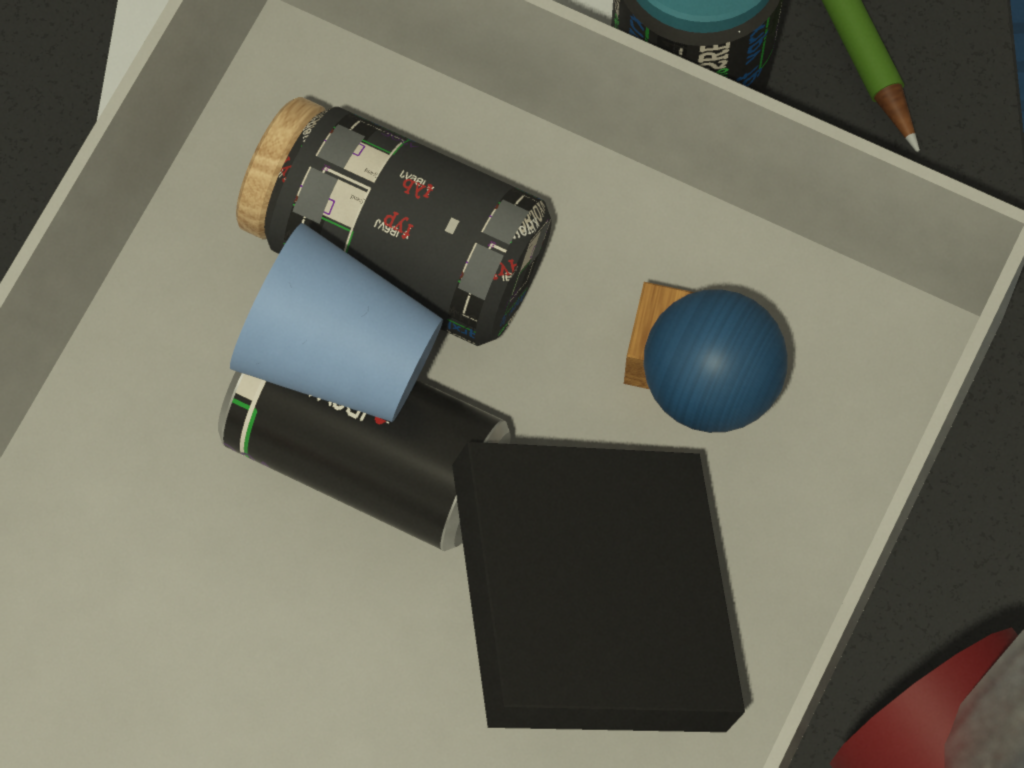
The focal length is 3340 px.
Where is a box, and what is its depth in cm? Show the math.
Location: (595, 589)
Endpoints: (579, 447), (617, 729)
Size in the image = √((617 - 579)² + (729 - 447)²) = 285 px
Actual size ≈ 13.1 cm
Depth = focal length · actual size / size in the image = 3340 · 13.1 / 285 = 153.5 cm
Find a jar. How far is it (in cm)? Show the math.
Location: (398, 214)
Endpoints: (254, 154), (531, 282)
Size in the image = √((531 - 254)² + (282 - 154)²) = 305 px
Actual size ≈ 14.4 cm
Depth = focal length · actual size / size in the image = 3340 · 14.4 / 305 = 157.7 cm
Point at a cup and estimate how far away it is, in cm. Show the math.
Location: (335, 330)
Endpoints: (259, 292), (419, 372)
Size in the image = √((419 - 259)² + (372 - 292)²) = 179 px
Actual size ≈ 7.8 cm
Depth = focal length · actual size / size in the image = 3340 · 7.8 / 179 = 145.5 cm
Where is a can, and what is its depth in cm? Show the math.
Location: (363, 450)
Endpoints: (235, 372), (453, 476)
Size in the image = √((453 - 235)² + (476 - 372)²) = 242 px
Actual size ≈ 11.1 cm
Depth = focal length · actual size / size in the image = 3340 · 11.1 / 242 = 153.2 cm
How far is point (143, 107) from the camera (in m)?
1.540
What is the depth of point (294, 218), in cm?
154.7
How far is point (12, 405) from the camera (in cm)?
155.2
